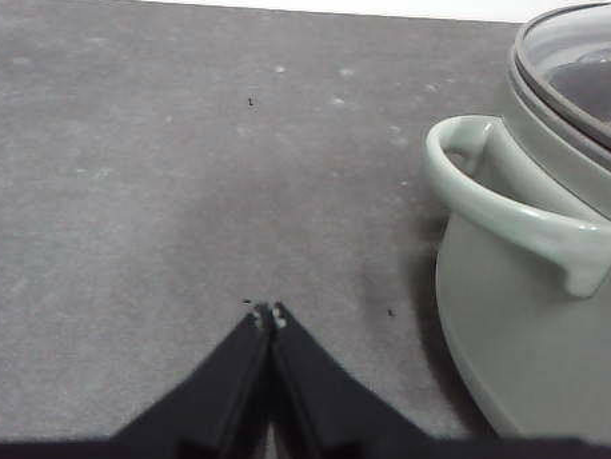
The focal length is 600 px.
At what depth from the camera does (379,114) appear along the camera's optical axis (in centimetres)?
51.8

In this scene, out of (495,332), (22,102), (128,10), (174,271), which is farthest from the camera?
(128,10)

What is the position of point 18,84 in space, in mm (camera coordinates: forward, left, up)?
(491, 240, 121)

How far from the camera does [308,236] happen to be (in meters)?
0.362

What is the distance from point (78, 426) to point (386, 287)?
0.169m

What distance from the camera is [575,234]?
0.173m

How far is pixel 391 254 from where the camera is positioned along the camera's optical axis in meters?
0.357

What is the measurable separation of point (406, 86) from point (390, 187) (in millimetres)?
194

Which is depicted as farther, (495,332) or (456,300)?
(456,300)

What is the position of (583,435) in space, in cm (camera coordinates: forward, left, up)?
(19.6, -8.5, -6.3)

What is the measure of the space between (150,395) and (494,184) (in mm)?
163

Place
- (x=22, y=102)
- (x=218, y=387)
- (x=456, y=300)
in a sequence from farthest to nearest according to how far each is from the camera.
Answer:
(x=22, y=102) → (x=456, y=300) → (x=218, y=387)

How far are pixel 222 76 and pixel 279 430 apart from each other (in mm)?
480

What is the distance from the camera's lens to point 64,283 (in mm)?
305

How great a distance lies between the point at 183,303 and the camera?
0.998ft

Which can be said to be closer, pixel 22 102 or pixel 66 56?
pixel 22 102

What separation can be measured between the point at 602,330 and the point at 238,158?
292mm

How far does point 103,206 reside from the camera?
36.4 cm

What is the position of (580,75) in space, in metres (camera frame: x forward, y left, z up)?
(0.283, -0.125, 0.071)

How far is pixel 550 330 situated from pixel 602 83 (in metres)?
0.150

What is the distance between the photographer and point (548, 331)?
0.655 feet

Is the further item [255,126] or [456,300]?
[255,126]

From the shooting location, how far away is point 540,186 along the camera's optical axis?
0.193 meters
